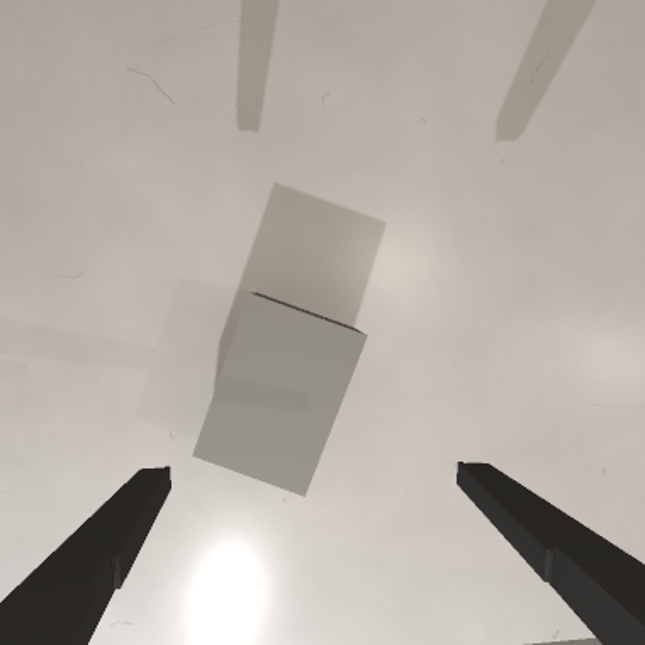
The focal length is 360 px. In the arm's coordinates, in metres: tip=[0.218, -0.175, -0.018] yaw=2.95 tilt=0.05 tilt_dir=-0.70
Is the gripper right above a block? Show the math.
Block: at (279, 392)
Spot straight below the gripper: (307, 420)
Gap right in the picture: about -0.011 m
Gap up in the picture: about 0.011 m
Picture right, in the arm's axes = (cos(yaw), sin(yaw)) = (cos(2.95), sin(2.95)) = (-0.982, 0.190)
Picture up, in the arm's axes = (-sin(yaw), cos(yaw)) = (-0.190, -0.982)
Move = gap right * picture right + gap up * picture up = -0.011 * (-0.982, 0.190) + 0.011 * (-0.190, -0.982) = (0.009, -0.013) m
Goal = tip + move = (0.218, -0.175) + (0.009, -0.013) = (0.227, -0.188) m
Distance to move = sqrt(0.009^2 + (-0.013)^2) = 0.016 m
Lined up (within 0.02 m)? 0.016 < 0.02, so yes
